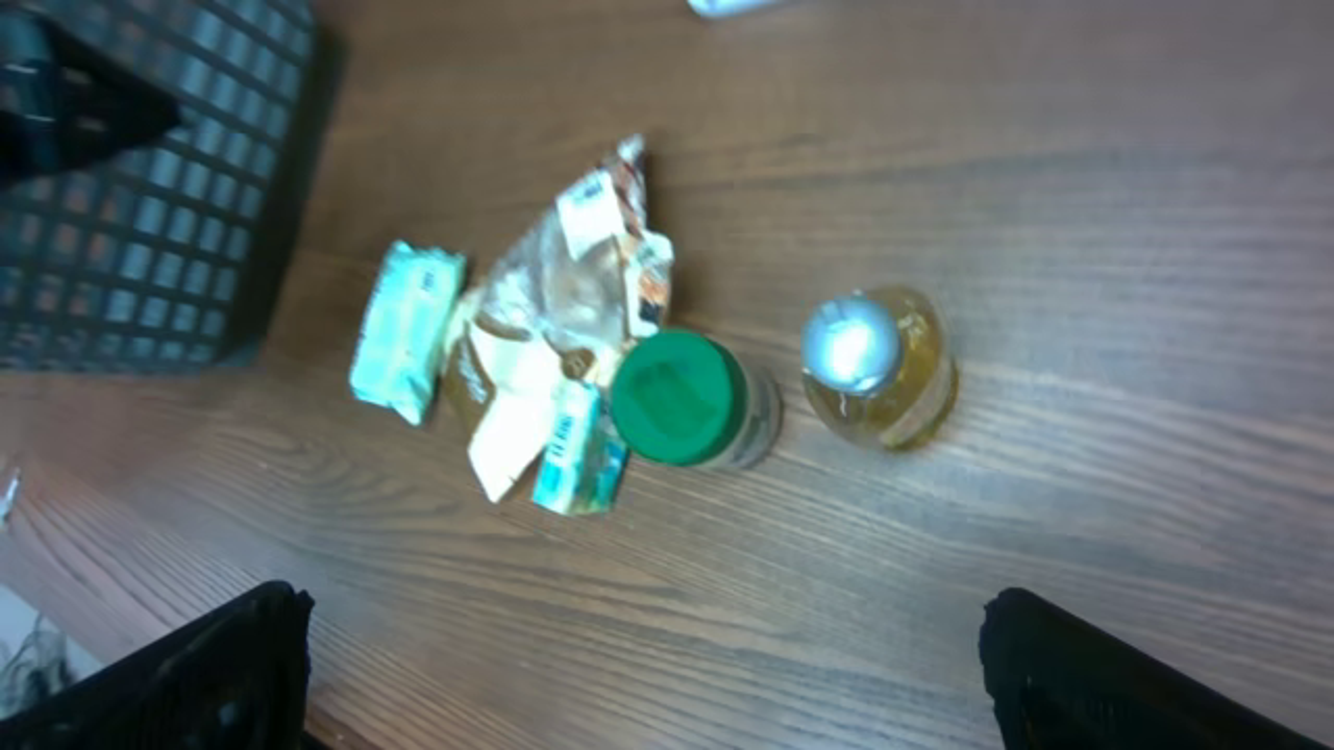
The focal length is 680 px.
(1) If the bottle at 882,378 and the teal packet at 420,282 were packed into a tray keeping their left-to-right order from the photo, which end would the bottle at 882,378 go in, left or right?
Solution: right
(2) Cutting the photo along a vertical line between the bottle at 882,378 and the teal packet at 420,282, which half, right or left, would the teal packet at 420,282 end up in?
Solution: left
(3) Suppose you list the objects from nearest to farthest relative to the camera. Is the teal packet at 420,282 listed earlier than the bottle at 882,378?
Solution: no
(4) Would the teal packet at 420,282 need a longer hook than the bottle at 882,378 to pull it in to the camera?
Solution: yes
